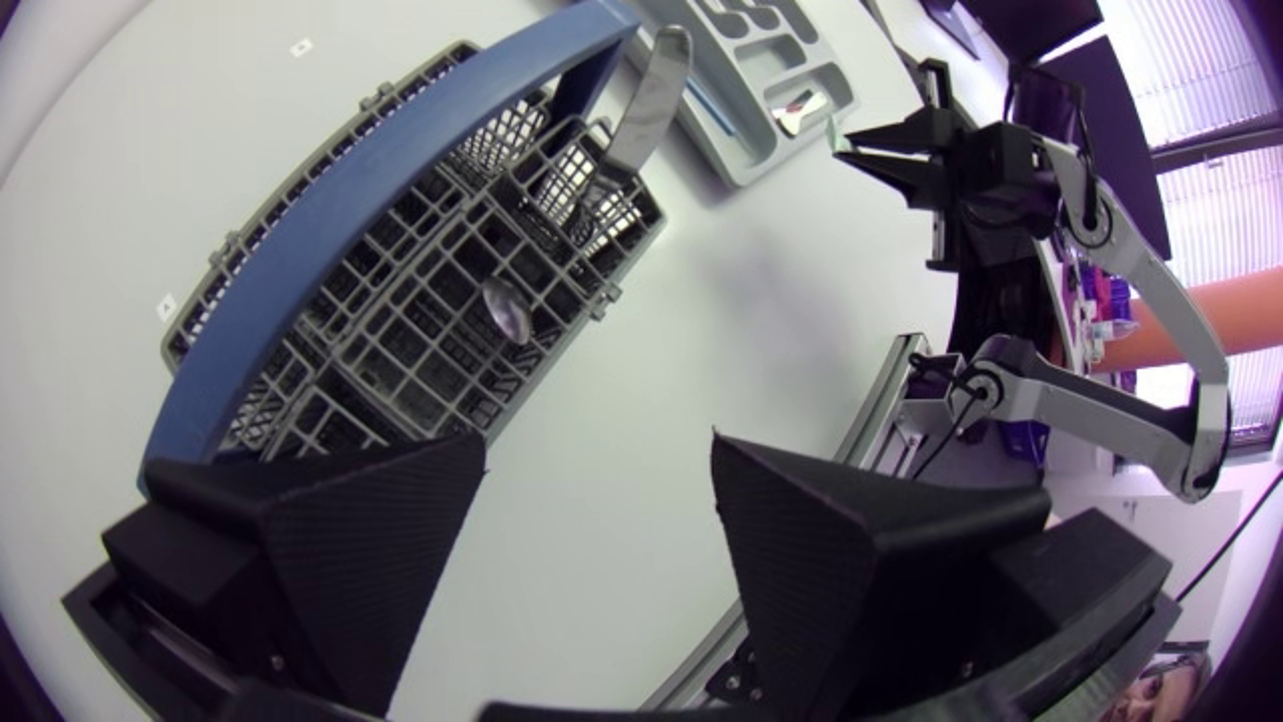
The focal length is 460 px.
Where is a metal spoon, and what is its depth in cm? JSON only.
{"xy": [504, 305], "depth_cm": 16.7}
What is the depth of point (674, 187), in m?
0.372
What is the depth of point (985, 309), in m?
1.564
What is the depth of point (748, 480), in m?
0.076
